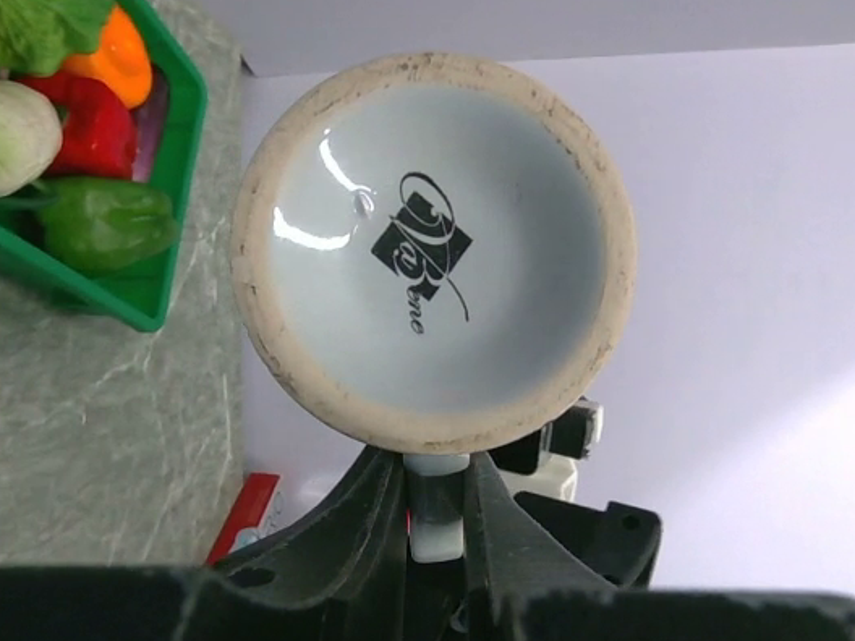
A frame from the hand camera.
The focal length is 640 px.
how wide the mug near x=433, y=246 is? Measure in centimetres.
7 cm
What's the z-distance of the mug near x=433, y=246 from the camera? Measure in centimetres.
11 cm
